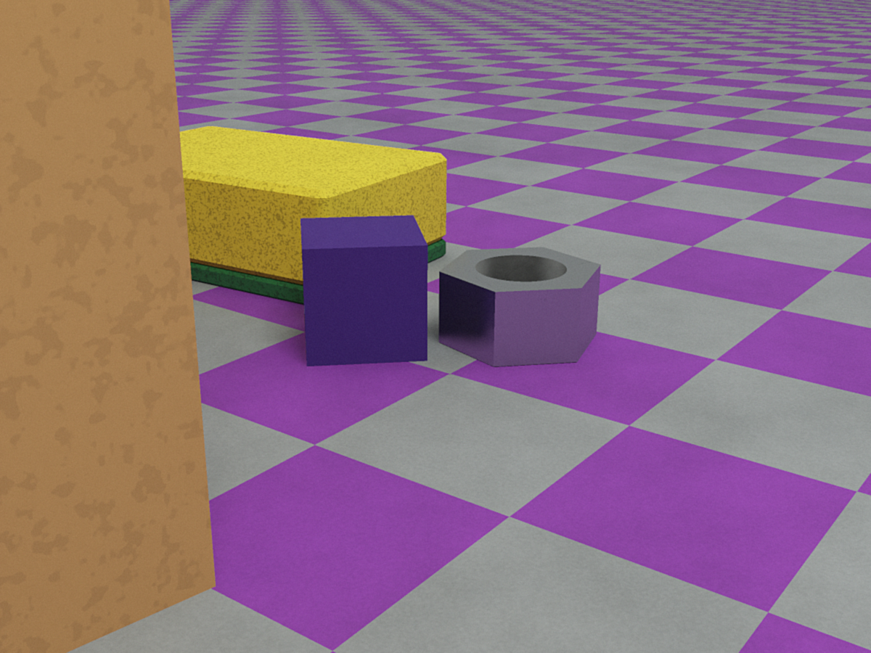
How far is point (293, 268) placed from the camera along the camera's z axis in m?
0.307

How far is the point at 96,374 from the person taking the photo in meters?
0.149

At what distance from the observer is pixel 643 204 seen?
0.434 metres

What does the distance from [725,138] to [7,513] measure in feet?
1.683

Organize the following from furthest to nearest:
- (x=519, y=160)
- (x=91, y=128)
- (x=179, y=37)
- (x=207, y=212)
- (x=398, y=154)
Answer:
(x=179, y=37) > (x=519, y=160) > (x=398, y=154) > (x=207, y=212) > (x=91, y=128)

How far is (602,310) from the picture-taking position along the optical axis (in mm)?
307

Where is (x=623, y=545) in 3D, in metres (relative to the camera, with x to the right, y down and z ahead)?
(0.034, 0.040, 0.187)

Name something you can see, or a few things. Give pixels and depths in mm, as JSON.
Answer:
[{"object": "cube", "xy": [364, 290], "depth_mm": 261}]

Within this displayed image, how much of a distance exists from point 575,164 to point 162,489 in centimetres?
38.5

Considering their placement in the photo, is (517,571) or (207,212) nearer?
(517,571)

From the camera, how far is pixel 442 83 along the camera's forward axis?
817 mm

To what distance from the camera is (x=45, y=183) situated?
137 mm

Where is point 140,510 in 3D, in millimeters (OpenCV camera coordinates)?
(-46, 28, 160)

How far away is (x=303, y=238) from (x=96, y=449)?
120 millimetres

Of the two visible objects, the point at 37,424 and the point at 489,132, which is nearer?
the point at 37,424

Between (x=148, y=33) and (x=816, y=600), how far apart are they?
136 mm

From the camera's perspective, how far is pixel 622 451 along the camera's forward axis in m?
0.222

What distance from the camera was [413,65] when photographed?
935mm
